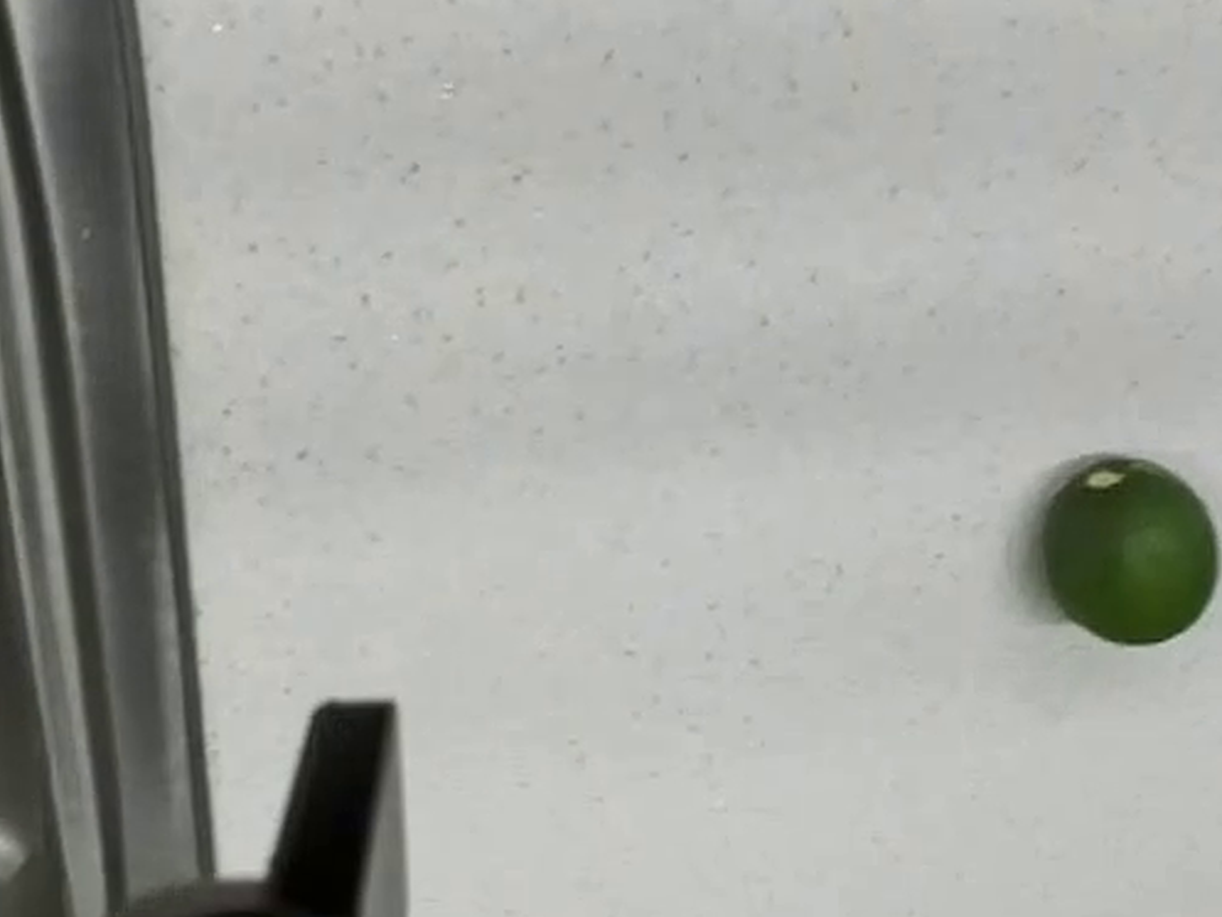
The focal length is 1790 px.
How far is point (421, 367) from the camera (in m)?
0.547
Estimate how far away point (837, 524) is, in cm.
61.1
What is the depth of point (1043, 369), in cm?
59.9
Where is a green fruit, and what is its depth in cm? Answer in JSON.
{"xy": [1134, 549], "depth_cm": 59.4}
